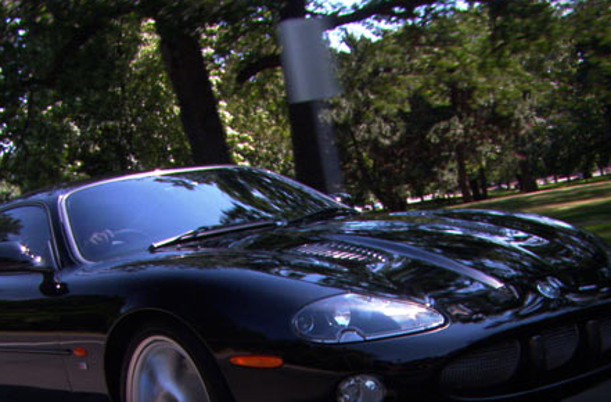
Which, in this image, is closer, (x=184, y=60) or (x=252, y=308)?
(x=252, y=308)

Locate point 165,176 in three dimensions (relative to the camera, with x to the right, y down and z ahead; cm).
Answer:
(-74, -13, 471)

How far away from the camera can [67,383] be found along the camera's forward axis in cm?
374

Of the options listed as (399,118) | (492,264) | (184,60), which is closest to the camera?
(492,264)

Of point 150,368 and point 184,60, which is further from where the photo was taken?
point 184,60

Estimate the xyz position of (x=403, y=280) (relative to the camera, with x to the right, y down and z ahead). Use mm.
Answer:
(348, 282, 3114)

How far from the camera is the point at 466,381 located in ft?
9.31

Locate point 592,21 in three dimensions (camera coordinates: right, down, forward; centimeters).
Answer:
(398, -249, 1224)

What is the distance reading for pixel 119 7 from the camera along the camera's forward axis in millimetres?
11018

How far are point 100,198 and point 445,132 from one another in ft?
139

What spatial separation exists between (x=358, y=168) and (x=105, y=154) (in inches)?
970

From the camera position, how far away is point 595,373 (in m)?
3.07

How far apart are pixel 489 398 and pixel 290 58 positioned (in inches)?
177

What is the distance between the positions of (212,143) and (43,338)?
935 cm

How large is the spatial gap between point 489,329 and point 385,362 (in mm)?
387

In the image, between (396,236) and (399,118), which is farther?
(399,118)

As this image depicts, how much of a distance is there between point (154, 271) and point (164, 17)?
27.1ft

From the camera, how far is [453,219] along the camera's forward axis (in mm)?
4139

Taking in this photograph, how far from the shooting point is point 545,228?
401cm

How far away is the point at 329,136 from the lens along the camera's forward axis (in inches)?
315

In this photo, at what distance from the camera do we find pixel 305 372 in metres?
2.79

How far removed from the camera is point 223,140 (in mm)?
13370

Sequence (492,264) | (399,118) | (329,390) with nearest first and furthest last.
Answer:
(329,390), (492,264), (399,118)
